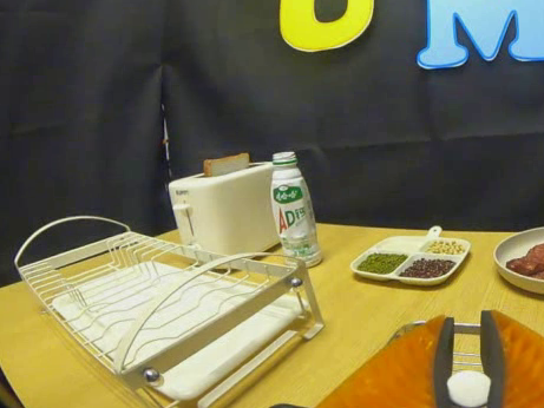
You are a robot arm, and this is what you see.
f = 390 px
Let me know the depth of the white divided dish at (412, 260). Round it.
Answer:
About 52 centimetres.
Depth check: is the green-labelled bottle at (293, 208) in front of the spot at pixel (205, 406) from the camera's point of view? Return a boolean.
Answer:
false
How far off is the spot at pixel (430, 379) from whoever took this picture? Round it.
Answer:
9 centimetres from the camera.
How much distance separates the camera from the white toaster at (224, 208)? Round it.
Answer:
The depth is 61 centimetres.
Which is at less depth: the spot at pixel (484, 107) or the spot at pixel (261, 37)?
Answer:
The spot at pixel (484, 107).
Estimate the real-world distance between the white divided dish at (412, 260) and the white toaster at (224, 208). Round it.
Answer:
Just about 30 centimetres.
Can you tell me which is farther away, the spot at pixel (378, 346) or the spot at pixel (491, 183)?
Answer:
The spot at pixel (491, 183) is the farther one.
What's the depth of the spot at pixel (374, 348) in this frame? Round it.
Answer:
Roughly 35 centimetres from the viewpoint.
